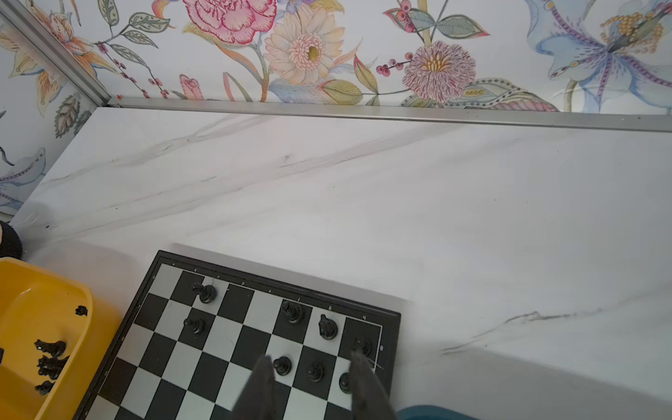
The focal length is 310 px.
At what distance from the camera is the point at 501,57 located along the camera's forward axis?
0.402m

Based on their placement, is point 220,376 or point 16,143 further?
point 16,143

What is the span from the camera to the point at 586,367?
0.287m

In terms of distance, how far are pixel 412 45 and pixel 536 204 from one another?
234 mm

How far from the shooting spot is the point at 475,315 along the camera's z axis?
0.319 meters

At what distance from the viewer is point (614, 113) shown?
16.05 inches

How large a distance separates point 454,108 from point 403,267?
0.793 ft

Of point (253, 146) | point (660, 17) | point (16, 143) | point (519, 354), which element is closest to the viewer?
point (519, 354)

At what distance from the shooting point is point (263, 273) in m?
0.381

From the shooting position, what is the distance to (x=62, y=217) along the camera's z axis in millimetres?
500

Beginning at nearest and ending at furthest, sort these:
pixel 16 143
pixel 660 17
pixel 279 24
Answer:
pixel 660 17 → pixel 279 24 → pixel 16 143

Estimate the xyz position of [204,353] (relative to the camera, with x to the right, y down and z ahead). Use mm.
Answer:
(-142, 142, 328)

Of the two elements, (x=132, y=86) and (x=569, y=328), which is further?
(x=132, y=86)

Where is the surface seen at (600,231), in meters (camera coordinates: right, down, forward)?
(0.256, 0.019, 0.333)

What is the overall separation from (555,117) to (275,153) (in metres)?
0.372

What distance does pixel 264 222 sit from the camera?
1.362 ft

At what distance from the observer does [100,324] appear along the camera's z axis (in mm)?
338

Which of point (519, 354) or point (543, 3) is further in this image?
point (543, 3)

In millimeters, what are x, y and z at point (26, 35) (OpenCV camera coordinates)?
(-586, -310, 523)

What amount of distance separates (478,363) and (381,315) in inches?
3.59

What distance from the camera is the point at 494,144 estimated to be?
0.401m

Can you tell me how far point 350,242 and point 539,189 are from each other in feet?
0.700

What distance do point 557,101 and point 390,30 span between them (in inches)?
9.02
